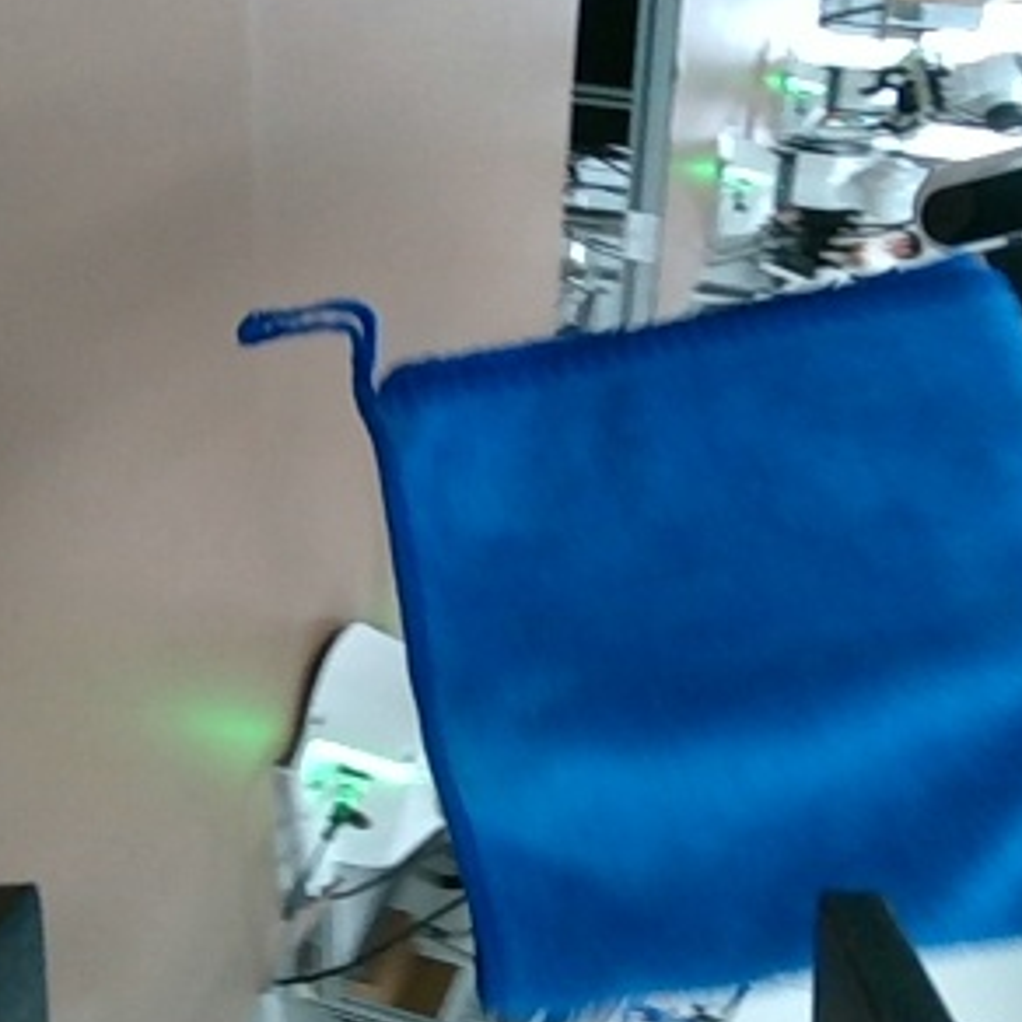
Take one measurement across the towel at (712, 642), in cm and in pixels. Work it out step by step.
True size: about 13.7 cm
Edges: (665, 322), (763, 977)
Size in the image = sqrt((763 - 665)^2 + (977 - 322)^2) = 662 px
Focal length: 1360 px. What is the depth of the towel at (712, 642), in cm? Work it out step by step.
Distance from the camera = focal length * true size / size in the image = 1360 * 13.7 / 662 = 28.1 cm
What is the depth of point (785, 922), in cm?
28.1
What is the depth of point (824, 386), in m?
0.27
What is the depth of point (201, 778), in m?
0.88
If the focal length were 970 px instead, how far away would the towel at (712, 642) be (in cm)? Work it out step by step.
Distance from the camera = focal length * true size / size in the image = 970 * 13.7 / 662 = 20.1 cm
